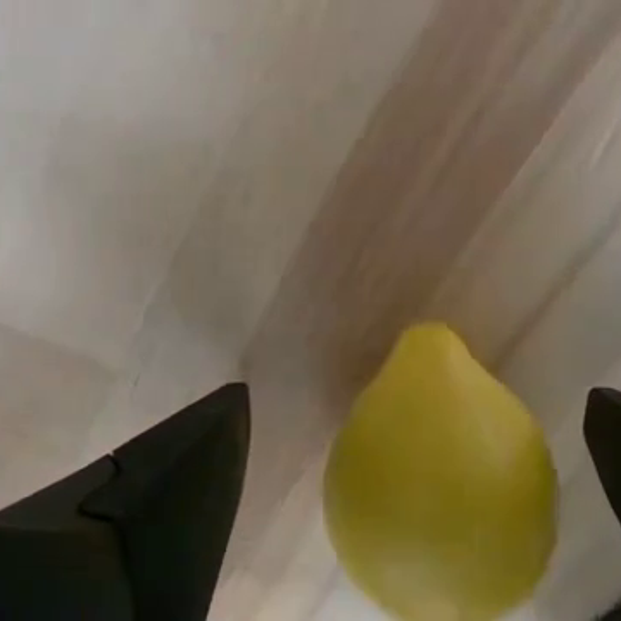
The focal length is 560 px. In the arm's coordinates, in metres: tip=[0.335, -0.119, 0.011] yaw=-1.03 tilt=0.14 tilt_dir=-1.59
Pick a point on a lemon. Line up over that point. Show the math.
Lemon: at (442, 473)
Going straight down, the gripper lands at: (413, 408)
Offset right in the picture ≈ 0.001 m
Offset up in the picture ≈ -0.001 m
Picture right, in the arm's axes = (cos(yaw), sin(yaw)) = (cos(-1.03), sin(-1.03)) = (0.515, -0.857)
Picture up, in the arm's axes = (-sin(yaw), cos(yaw)) = (0.857, 0.515)
Move = offset right * picture right + offset up * picture up = 0.001 * (0.515, -0.857) + (-0.001) * (0.857, 0.515) = (0.000, -0.001) m
Goal = tip + move = (0.335, -0.119) + (0.000, -0.001) = (0.335, -0.120) m
Length of the move = sqrt(0.000^2 + (-0.001)^2) = 0.001 m
Lined up before the move (within 0.02 m)? 0.001 < 0.02, so yes
